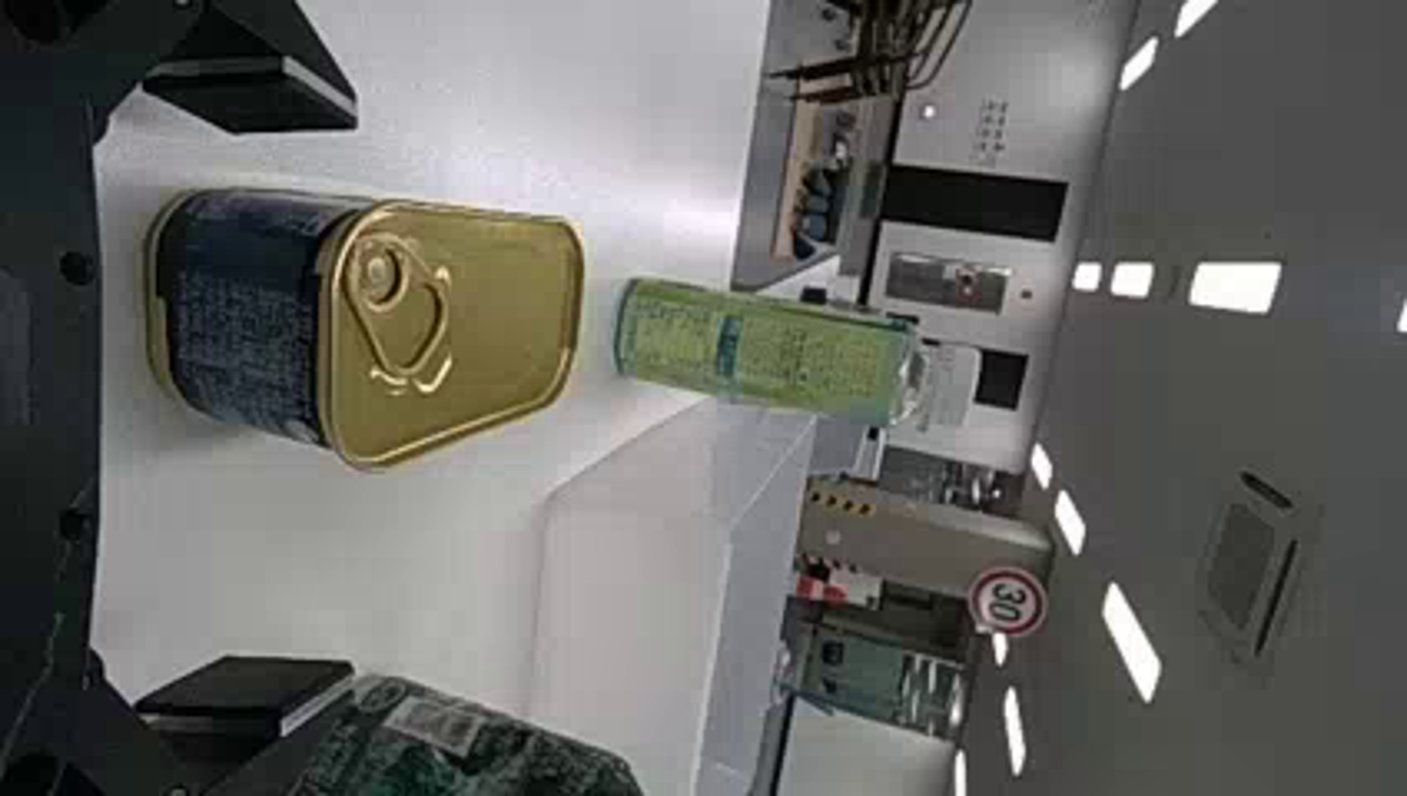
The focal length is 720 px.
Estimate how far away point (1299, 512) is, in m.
3.25
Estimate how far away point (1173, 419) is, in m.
5.08
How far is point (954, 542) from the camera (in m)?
8.23
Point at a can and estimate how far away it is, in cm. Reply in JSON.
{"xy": [363, 323], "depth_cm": 14.1}
